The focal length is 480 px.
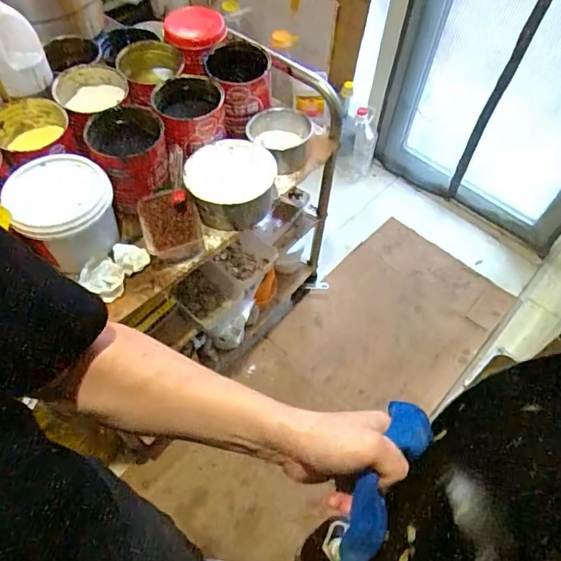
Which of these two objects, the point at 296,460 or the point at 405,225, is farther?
the point at 405,225

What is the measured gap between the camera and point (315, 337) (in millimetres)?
1707

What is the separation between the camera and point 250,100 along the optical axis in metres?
1.053

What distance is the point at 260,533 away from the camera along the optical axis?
1418mm

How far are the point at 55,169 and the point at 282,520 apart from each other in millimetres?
1159

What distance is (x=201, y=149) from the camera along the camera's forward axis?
100.9 centimetres

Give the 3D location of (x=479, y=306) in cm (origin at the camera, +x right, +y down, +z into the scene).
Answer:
(71.0, 9.2, 170.6)

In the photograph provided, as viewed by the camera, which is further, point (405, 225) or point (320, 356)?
point (405, 225)

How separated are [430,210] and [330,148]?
0.898 meters

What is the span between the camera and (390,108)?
199.7 centimetres

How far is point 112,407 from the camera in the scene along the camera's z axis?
17.37 inches

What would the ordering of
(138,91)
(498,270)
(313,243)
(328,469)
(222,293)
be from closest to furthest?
(328,469)
(138,91)
(222,293)
(313,243)
(498,270)

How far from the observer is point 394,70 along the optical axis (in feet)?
6.327

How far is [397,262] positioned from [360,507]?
1.520 metres

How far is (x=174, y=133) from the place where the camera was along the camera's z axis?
988 mm

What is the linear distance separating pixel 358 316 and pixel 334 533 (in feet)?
2.764

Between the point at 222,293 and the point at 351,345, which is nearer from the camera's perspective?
the point at 222,293

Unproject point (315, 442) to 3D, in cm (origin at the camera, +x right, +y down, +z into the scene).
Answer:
(2.9, 13.7, 40.5)

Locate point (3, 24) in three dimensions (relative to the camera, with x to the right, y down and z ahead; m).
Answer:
(-0.495, -0.457, 0.856)

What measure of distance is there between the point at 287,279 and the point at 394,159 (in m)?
0.760

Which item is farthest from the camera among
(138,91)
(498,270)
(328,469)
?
(498,270)

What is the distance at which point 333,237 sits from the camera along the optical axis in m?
1.904

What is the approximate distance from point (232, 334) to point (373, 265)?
0.740m
